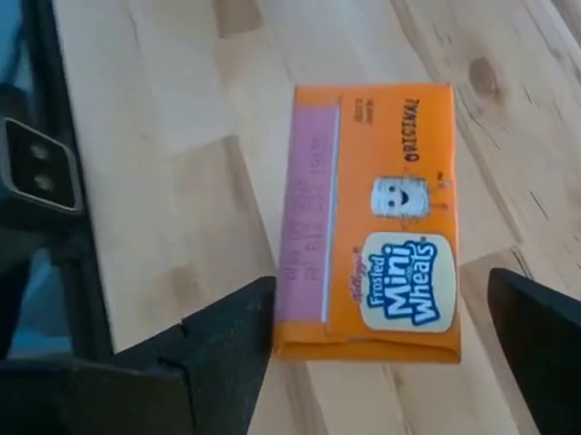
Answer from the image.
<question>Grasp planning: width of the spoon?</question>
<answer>spoon not visible</answer>
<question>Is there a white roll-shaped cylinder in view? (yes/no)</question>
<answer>no</answer>
